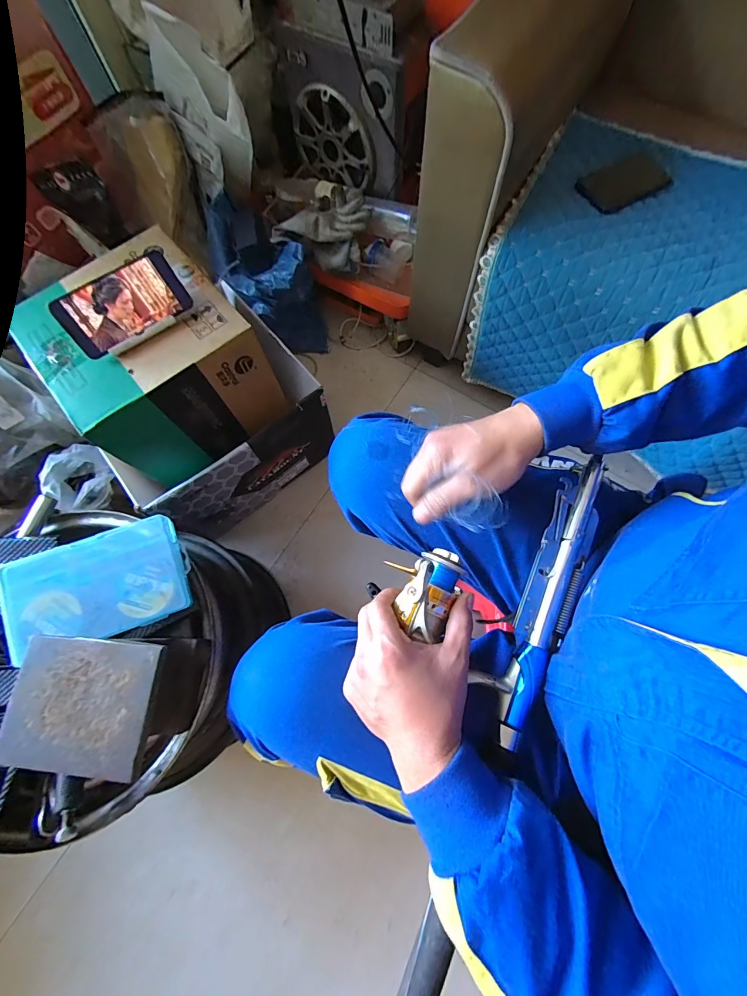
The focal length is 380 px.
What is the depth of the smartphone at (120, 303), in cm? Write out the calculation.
Opposite edges: (69, 336), (180, 280)
Actual span across the view ≈ 16.9 cm
Span in the image = √((180 - 69)² + (336 - 280)²) = 124 px
Distance from the camera = focal length · actual span / span in the image = 380 · 16.9 / 124 = 51.8 cm
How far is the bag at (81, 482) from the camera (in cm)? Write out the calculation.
Opposite edges: (38, 477), (115, 477)
Actual span across the view ≈ 14.1 cm
Span in the image = 115 - 38 = 77 px
Distance from the camera = focal length · actual span / span in the image = 380 · 14.1 / 77 = 69.6 cm
